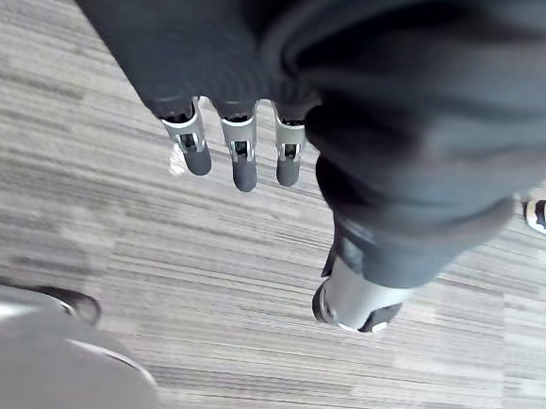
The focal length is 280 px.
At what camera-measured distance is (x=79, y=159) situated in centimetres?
44.8

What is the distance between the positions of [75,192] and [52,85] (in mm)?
167

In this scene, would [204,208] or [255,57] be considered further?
[204,208]

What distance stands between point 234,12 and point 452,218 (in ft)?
0.211

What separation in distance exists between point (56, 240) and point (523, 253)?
3.246 ft

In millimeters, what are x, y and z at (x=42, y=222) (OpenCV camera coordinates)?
(-338, 28, 423)

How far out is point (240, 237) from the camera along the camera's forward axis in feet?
1.651

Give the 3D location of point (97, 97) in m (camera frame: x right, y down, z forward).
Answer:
(-0.277, -0.168, 0.465)

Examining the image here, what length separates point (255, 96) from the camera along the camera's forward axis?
8.8 cm

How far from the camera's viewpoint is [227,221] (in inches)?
19.70

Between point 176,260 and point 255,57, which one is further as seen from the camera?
point 176,260

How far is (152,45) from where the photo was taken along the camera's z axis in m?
0.073

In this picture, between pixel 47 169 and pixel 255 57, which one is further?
pixel 47 169

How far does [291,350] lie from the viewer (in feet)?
1.668

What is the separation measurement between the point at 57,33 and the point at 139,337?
0.489 meters

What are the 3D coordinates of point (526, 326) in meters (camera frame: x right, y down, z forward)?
(0.620, 0.298, 0.663)

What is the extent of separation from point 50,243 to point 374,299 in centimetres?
48.7

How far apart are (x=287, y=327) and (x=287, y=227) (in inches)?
7.25

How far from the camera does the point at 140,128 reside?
0.478m

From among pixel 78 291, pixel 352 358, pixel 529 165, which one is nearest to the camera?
pixel 529 165

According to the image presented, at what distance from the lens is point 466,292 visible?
2.065ft

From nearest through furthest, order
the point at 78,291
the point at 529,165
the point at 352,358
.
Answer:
the point at 529,165, the point at 78,291, the point at 352,358

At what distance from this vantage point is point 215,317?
1.560ft
